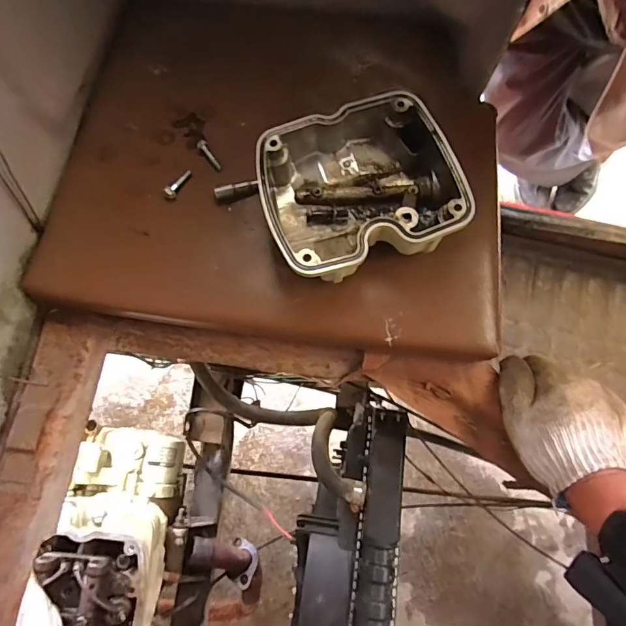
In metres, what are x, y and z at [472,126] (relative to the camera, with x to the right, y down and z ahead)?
(0.163, -0.191, 0.446)

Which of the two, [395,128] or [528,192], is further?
[528,192]

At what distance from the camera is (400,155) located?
40.5cm

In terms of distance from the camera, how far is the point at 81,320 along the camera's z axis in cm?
43.1

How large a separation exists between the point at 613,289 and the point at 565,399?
561 mm

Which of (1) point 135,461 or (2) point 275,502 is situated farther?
(2) point 275,502

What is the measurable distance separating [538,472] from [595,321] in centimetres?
53.6

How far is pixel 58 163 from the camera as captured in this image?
426mm

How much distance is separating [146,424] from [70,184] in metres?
0.83

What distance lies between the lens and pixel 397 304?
406mm

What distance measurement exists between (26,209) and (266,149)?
0.22m

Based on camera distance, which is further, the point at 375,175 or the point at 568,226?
the point at 568,226

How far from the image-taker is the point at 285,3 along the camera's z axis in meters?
0.49

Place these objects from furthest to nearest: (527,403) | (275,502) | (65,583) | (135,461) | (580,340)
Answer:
(275,502), (580,340), (135,461), (65,583), (527,403)

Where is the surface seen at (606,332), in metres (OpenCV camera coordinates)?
(0.523, 0.034, 0.776)

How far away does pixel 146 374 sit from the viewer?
116.5cm

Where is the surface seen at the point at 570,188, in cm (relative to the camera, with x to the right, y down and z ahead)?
(72.0, -34.8, 122.0)

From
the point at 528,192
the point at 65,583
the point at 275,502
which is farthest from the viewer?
the point at 528,192

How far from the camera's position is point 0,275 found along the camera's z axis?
1.219 feet

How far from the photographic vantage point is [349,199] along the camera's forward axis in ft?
1.30

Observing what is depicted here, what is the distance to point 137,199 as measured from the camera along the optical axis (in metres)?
0.42

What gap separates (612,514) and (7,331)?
51.0cm

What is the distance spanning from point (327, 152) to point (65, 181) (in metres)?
0.26
